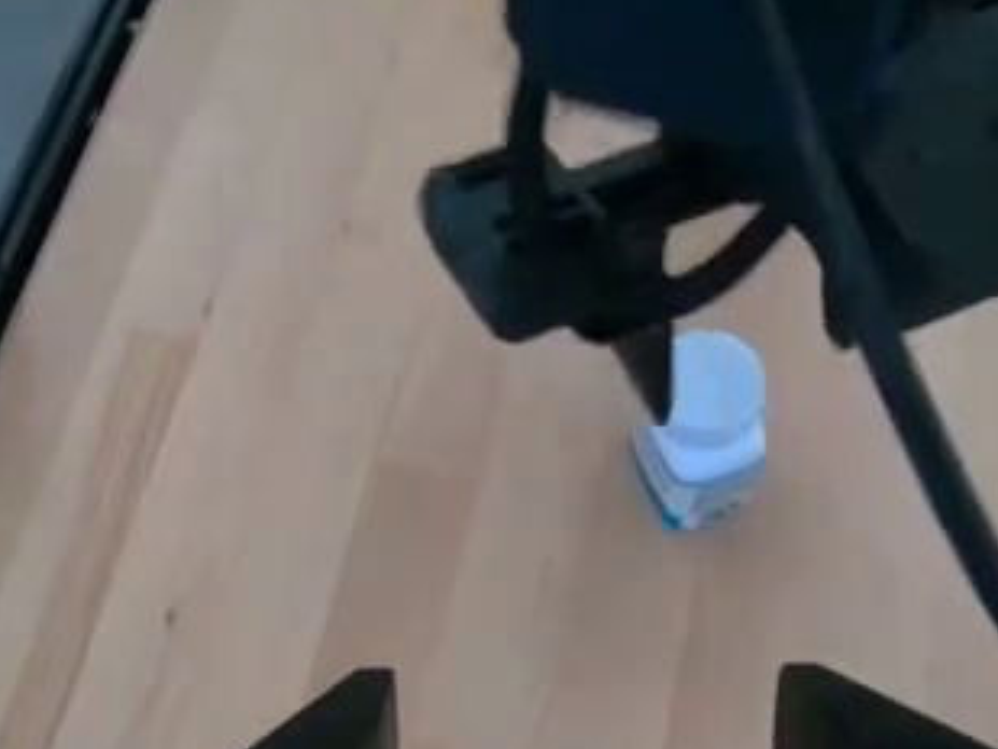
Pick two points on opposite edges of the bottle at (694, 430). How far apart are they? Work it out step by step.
True size: about 4.6 cm
Opposite edges: (637, 430), (763, 430)
Size in the image = 763 - 637 = 126 px
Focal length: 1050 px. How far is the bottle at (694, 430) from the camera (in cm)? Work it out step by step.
Depth = focal length * true size / size in the image = 1050 * 4.6 / 126 = 38.3 cm
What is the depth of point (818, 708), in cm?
10.2
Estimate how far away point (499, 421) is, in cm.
45.4
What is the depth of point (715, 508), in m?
0.419
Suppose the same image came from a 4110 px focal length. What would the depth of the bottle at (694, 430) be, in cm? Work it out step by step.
Depth = focal length * true size / size in the image = 4110 * 4.6 / 126 = 150.0 cm
